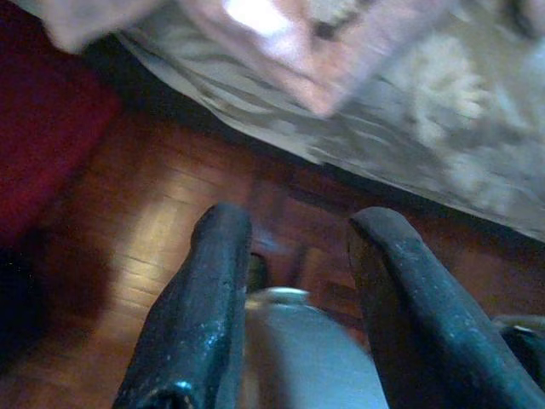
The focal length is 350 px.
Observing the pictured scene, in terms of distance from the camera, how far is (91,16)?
0.23 m

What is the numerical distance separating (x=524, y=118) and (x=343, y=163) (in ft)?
0.74

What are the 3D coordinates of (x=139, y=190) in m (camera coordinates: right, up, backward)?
(-0.243, 0.030, -0.626)

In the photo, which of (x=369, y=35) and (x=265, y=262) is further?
(x=265, y=262)

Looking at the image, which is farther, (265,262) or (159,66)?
(265,262)

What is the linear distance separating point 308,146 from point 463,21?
0.24 metres

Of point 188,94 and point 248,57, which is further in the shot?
point 188,94

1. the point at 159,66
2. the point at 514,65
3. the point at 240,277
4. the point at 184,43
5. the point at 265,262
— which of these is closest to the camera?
the point at 240,277

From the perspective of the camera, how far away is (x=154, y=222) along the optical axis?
2.066ft

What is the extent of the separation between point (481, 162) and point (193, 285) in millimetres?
365

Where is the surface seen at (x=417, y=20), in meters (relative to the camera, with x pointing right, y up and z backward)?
(0.092, 0.118, -0.215)

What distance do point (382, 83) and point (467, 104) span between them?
7.0 cm

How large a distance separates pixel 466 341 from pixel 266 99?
0.34 metres

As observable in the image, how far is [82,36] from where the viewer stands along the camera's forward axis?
0.795 feet

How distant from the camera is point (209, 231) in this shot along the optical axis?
0.08 meters

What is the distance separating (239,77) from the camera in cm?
33.0

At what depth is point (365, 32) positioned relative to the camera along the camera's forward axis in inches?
8.26

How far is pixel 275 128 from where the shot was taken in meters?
0.43

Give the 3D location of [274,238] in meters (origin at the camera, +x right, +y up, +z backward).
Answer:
(0.004, -0.059, -0.655)

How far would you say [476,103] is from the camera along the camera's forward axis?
0.888 feet

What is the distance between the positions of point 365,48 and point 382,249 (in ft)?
0.60

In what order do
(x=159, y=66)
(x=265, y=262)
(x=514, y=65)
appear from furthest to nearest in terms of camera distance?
(x=265, y=262), (x=159, y=66), (x=514, y=65)

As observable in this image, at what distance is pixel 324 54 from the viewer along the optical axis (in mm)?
221
